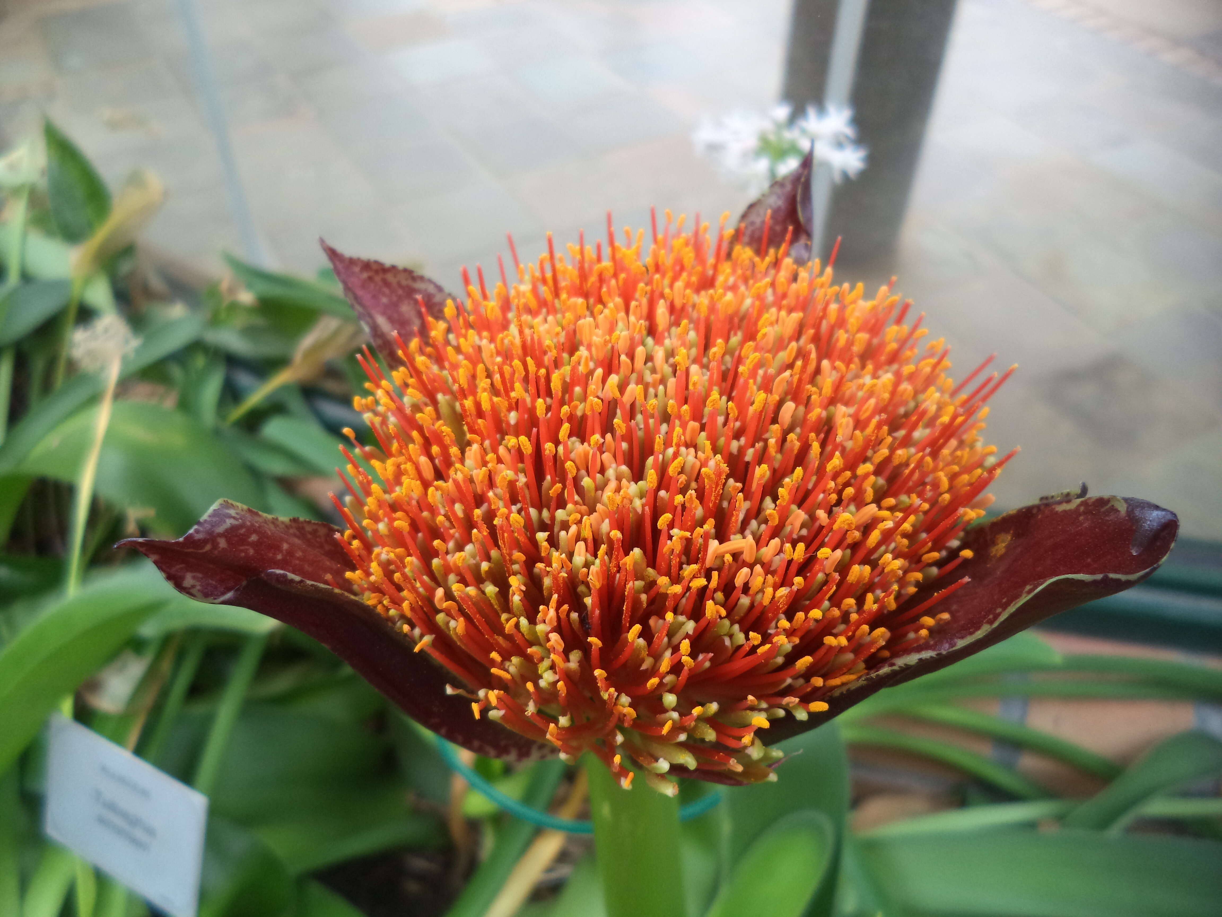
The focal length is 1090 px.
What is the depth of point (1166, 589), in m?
0.799
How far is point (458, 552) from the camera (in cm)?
43.7
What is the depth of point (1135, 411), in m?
0.884
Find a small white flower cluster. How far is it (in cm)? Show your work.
Location: (780, 143)
Edges: (695, 146), (863, 147)
Size in pixels = sqrt((863 - 695)^2 + (147 - 146)^2) = 168 px
Actual size: about 12.0 cm
Distance from the camera = focal length * actual size / size in pixels = 1090 * 12.0 / 168 = 77.9 cm
